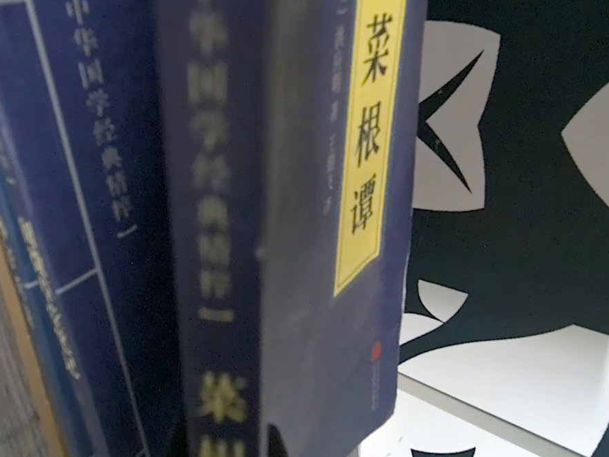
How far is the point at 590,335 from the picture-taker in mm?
324

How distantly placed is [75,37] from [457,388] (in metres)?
0.387

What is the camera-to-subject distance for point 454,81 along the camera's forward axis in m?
0.305

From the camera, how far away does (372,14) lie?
4.41 inches

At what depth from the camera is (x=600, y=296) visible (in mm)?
311

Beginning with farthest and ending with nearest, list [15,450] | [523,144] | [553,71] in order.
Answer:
[523,144] → [553,71] → [15,450]

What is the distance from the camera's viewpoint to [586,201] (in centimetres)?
29.4

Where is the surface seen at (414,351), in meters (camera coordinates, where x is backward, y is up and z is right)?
(-0.406, -0.093, 0.087)

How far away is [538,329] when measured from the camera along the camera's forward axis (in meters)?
0.341

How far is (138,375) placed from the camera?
0.108 metres

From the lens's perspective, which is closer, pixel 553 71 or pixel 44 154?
pixel 44 154

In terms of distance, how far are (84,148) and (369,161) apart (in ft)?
0.245

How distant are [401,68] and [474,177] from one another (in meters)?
0.206

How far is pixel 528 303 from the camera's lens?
338 millimetres

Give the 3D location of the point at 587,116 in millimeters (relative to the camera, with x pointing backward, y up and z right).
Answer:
(-276, 60, 156)

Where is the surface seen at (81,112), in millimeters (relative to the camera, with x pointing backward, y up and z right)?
(-79, 20, -42)

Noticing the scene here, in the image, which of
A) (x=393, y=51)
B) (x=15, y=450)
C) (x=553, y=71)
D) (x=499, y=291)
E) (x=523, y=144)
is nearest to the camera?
(x=393, y=51)

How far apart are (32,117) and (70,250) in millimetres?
25

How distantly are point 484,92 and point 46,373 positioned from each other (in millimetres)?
281

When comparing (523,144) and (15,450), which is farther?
(523,144)

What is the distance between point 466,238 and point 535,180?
0.197 ft

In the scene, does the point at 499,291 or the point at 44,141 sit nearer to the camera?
the point at 44,141

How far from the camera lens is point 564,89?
0.276 metres
